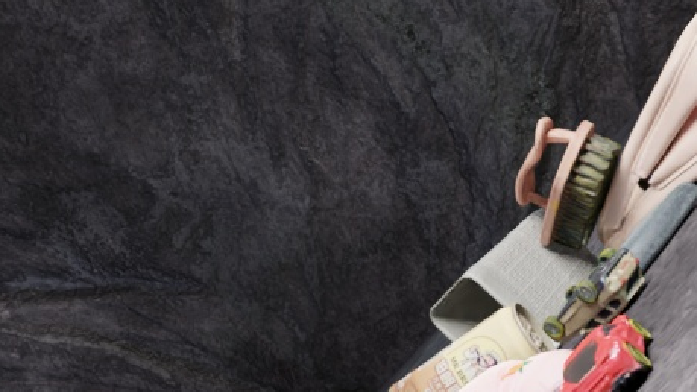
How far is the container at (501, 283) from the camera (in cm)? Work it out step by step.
Edge pixels: (542, 217), (433, 325)
Real size across the view ≈ 13.0 cm
Size in the image = √((542 − 433)² + (325 − 217)²) = 153 px
Focal length ≈ 1390 px
Depth = focal length × real size / size in the image = 1390 × 13.0 / 153 = 118.1 cm
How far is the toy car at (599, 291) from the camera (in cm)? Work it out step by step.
Edge pixels: (552, 341), (637, 257)
Real size across the view ≈ 8.0 cm
Size in the image = √((637 − 552)² + (341 − 257)²) = 120 px
Depth = focal length × real size / size in the image = 1390 × 8.0 / 120 = 92.7 cm
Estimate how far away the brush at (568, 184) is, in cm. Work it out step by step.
Edge pixels: (589, 121), (545, 246)
Real size across the view ≈ 10.4 cm
Size in the image = √((589 − 545)² + (246 − 121)²) = 133 px
Depth = focal length × real size / size in the image = 1390 × 10.4 / 133 = 108.7 cm
